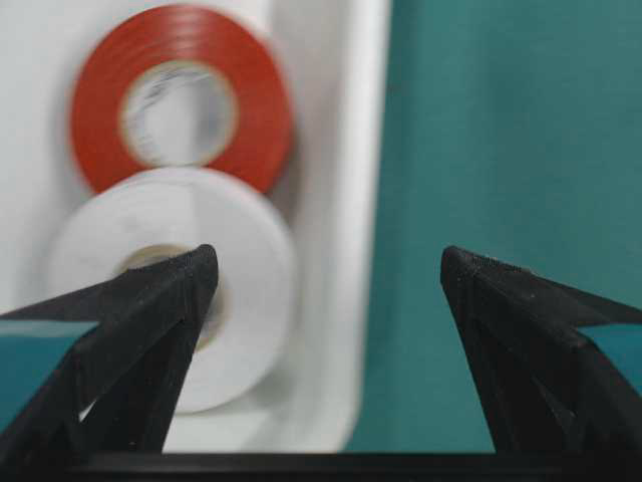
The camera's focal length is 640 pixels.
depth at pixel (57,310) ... 0.112 m
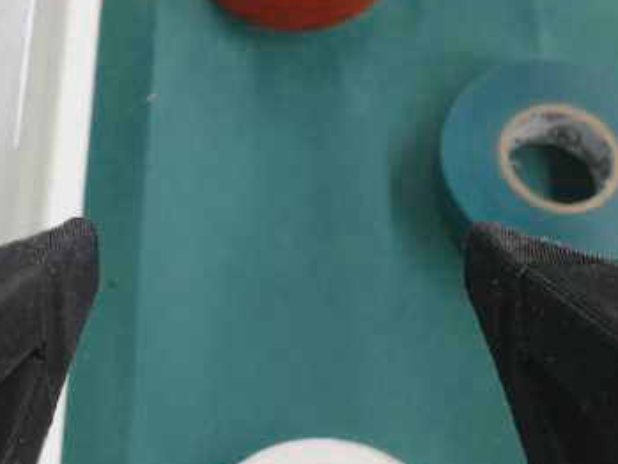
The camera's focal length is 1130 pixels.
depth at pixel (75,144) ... 0.294 m
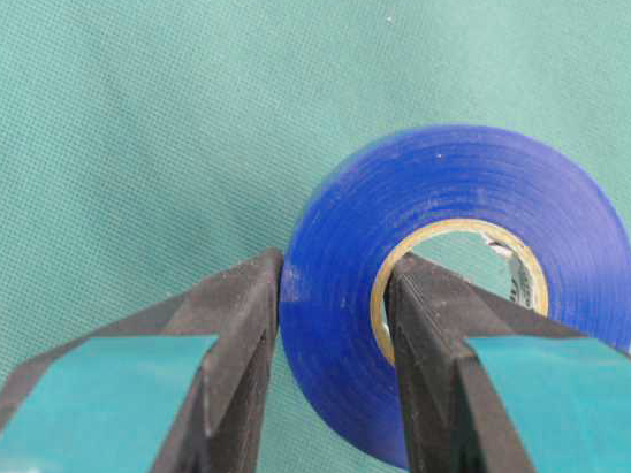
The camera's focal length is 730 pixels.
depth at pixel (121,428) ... 0.079 m
